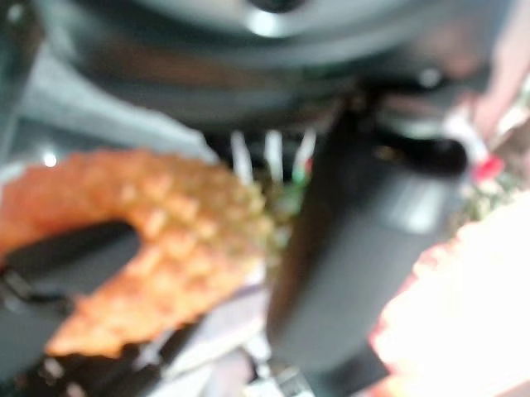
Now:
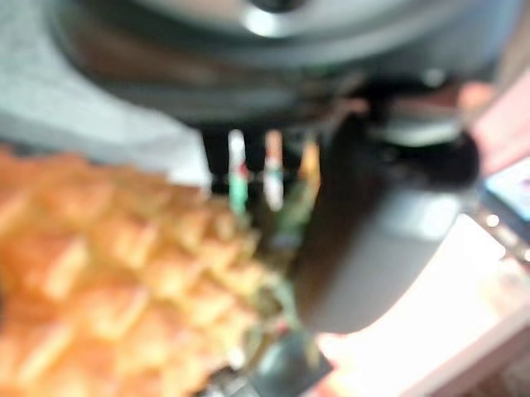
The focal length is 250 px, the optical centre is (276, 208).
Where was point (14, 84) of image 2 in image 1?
hidden
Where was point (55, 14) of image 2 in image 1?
on the gripper
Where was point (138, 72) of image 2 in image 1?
on the gripper
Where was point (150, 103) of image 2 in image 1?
on the gripper
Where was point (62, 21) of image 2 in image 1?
on the gripper
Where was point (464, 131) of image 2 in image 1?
on the gripper
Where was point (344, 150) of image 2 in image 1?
on the gripper
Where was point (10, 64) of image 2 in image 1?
hidden
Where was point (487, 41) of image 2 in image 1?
on the gripper
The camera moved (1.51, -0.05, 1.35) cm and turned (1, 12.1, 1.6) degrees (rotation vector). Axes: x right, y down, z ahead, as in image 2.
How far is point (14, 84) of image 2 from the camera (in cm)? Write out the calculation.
Match in image 1: hidden, so can't triangulate
Depth ≈ 38.6 cm
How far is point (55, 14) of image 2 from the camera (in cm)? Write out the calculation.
Match in image 1: it moves with the camera, so can't triangulate
Depth ≈ 3.8 cm
